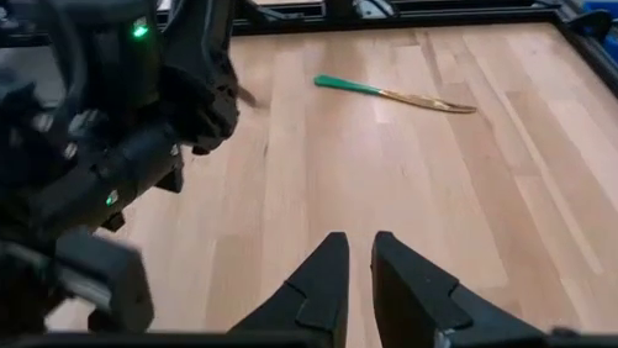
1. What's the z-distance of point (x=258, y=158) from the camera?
It's about 49.3 cm away.
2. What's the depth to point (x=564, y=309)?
I'd estimate 34.1 cm.
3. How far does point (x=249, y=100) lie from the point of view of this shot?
Somewhere near 57.2 cm.
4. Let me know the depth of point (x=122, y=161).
23.5 cm.
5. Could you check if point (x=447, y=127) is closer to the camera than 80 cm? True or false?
True.
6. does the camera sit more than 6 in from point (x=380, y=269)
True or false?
False.
